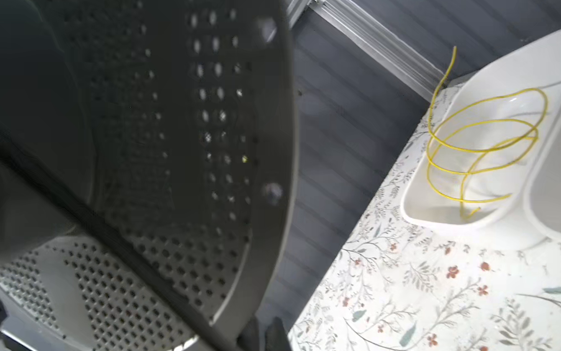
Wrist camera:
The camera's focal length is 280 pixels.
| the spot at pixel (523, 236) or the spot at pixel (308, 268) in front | spot at pixel (523, 236) |
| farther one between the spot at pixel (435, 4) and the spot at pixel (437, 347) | spot at pixel (435, 4) |
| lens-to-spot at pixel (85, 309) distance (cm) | 10.6 |
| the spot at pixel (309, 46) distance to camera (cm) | 66.7 |
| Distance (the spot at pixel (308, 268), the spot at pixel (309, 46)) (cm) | 49.8 |
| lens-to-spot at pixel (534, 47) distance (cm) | 35.4 |
